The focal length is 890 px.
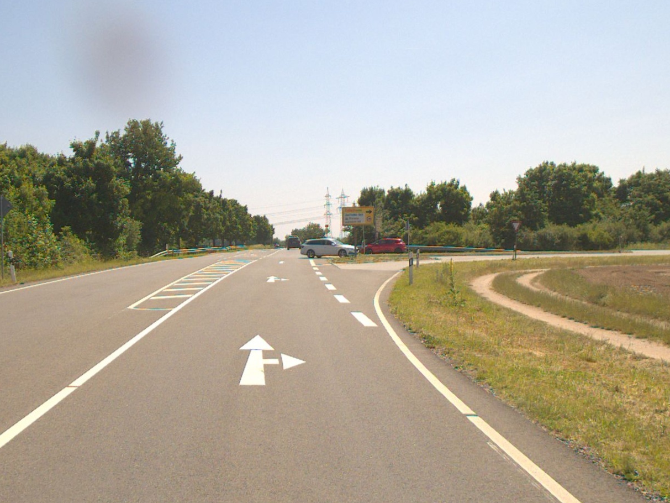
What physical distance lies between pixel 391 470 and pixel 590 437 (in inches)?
83.9

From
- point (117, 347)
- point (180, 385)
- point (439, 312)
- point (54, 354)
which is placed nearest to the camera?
point (180, 385)

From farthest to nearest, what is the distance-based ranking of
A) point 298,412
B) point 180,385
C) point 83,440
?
1. point 180,385
2. point 298,412
3. point 83,440

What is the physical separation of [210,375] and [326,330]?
533 centimetres

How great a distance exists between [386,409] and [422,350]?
15.3ft

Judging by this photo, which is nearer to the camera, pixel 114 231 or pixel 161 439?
pixel 161 439

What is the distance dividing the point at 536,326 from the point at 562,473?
12084 millimetres

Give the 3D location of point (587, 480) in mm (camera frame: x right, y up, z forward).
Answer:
(1651, -1423, 5965)

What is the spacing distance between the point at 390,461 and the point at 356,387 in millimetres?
3071

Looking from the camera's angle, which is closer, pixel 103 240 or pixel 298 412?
pixel 298 412

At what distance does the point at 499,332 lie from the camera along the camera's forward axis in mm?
15887

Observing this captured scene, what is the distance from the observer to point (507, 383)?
9844 mm

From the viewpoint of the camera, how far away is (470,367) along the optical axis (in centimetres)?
1120

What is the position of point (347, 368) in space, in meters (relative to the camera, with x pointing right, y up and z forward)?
(0.14, -1.33, 10.66)

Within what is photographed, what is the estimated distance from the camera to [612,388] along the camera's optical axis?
9.98 m

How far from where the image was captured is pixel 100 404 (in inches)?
317

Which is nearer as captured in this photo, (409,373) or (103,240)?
(409,373)

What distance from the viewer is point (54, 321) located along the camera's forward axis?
15676 millimetres

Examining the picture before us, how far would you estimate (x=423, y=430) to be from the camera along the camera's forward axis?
7.48 m

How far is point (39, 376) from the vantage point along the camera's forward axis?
954 cm

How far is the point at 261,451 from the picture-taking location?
21.3 feet

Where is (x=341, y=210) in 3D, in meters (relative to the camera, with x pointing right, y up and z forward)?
(0.47, 2.72, 63.09)

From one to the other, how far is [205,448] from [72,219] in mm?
57680
